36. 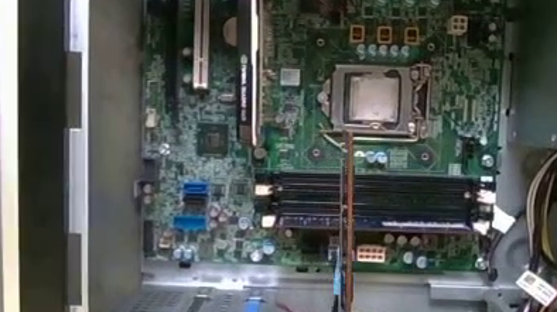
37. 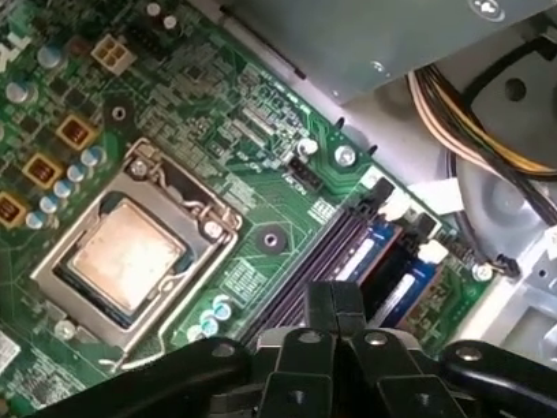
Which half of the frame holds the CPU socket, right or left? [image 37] left
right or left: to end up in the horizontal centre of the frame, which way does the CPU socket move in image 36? left
